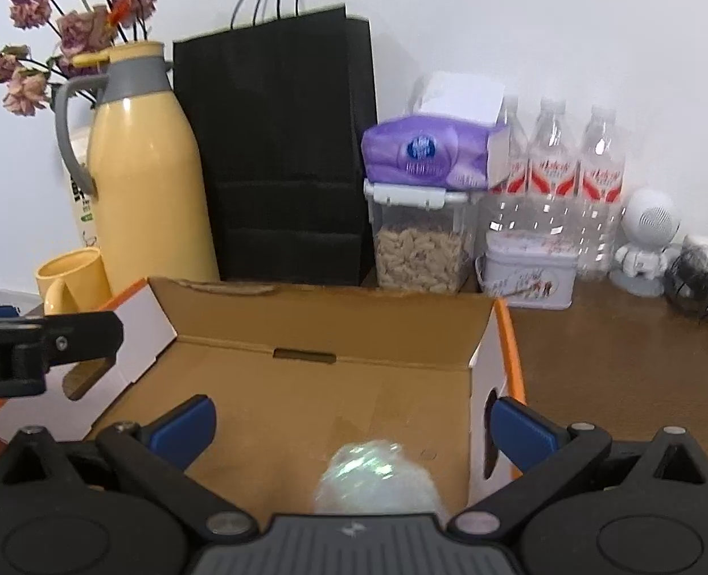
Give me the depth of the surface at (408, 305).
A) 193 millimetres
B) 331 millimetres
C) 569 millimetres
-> B
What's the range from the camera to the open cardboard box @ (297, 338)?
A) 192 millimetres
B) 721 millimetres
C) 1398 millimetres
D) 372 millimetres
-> D
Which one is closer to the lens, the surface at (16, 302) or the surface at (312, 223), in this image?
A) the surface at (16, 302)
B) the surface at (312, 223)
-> B
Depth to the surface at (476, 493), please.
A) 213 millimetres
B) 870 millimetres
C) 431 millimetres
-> A
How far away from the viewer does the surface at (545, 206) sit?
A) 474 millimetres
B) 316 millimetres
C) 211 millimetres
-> A
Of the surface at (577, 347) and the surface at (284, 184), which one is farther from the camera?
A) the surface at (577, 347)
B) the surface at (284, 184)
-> B
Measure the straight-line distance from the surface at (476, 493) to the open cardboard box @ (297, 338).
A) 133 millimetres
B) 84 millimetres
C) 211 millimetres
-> C
